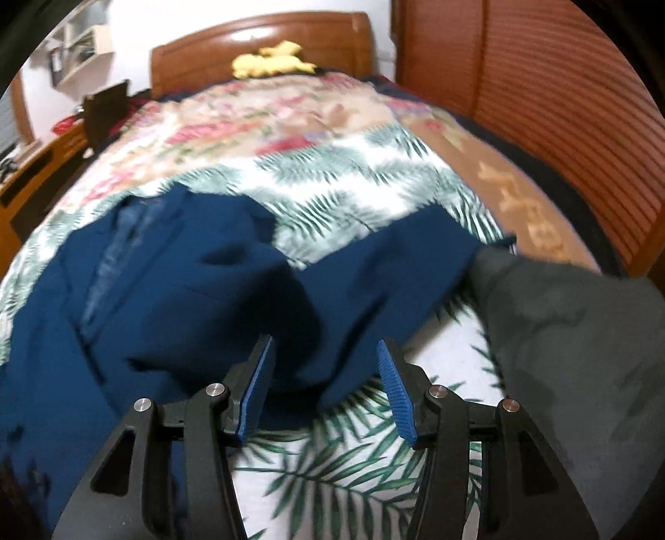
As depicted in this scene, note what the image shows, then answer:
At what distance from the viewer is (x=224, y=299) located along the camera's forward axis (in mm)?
128

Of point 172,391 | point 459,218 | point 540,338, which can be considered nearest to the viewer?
point 540,338

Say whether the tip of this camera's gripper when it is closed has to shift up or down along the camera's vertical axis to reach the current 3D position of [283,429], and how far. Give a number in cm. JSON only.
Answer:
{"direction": "down", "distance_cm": 7.1}

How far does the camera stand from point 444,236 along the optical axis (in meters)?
0.19

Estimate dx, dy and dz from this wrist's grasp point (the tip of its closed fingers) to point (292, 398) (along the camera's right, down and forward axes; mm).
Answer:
(-22, 43, 20)

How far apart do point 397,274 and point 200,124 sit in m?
0.95

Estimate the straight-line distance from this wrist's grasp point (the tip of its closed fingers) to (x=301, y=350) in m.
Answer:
0.03

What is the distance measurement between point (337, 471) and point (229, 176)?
44.1 cm

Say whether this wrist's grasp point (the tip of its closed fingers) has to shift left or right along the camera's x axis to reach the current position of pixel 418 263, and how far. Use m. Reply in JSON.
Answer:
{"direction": "right", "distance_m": 0.066}

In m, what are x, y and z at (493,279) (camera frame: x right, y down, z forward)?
(0.120, 0.003, 0.153)

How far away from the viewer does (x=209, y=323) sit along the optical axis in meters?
0.12

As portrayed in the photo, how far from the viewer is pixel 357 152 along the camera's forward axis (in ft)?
1.31

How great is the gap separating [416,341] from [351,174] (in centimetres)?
26.3

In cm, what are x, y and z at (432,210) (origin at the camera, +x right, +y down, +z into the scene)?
(9.9, -6.0, 21.7)

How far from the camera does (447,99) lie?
72.0 centimetres

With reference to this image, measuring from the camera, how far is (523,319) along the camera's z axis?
4.96 inches

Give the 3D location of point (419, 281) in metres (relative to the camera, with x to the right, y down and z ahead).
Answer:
(0.065, 0.004, 0.167)

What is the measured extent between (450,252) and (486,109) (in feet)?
2.35

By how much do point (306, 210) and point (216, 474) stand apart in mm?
299

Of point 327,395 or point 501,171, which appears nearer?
point 327,395

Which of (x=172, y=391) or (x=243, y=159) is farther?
(x=243, y=159)

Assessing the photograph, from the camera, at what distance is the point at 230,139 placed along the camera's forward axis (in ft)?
1.85

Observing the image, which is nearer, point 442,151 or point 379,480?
point 379,480

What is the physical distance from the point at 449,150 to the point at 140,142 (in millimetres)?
1088

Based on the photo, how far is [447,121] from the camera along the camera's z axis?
0.43 m

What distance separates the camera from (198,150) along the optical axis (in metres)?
0.54

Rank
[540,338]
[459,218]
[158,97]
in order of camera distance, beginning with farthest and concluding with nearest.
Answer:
1. [158,97]
2. [459,218]
3. [540,338]
